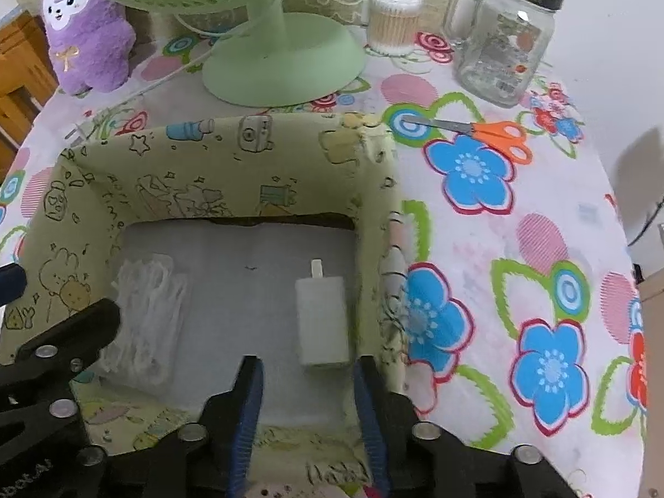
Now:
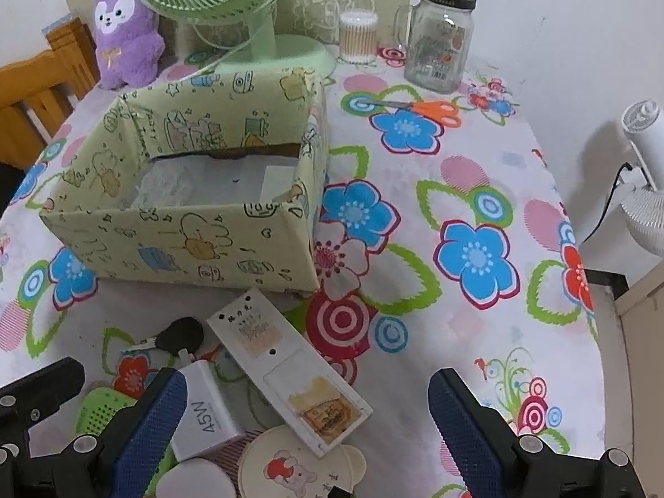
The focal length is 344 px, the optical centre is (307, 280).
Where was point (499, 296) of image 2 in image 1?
[568, 415]
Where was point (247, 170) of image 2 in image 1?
[266, 251]
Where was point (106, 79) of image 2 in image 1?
[66, 84]
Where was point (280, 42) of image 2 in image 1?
[290, 26]
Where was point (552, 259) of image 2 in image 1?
[621, 354]
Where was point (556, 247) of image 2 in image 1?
[626, 338]
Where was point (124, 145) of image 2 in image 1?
[84, 226]
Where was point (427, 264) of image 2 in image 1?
[501, 390]
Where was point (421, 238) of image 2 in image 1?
[497, 353]
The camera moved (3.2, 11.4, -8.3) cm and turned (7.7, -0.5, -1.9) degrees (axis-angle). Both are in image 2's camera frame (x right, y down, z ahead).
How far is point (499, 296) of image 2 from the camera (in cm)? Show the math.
Match in image 1: (568, 415)
Lens distortion: too large to triangulate
Estimated depth ≈ 24.6 cm
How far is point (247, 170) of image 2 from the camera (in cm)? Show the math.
Match in image 1: (266, 251)
Lens distortion: small
Corrected for the turn = (266, 251) rotated by (-7.7, 0.5, 1.9) degrees = (269, 296)
Shift in y = 296 - 170 = 126 px
Pixels from centre = 296 - 280 = 16 px
Depth = (focal length * move down - pixels from centre * move ahead) / shift = (344 * 11.4 - 16 * (-8.3)) / 126 = (3921.6 - (-132.8)) / 126 = 4054.4 / 126 = 32.2 cm
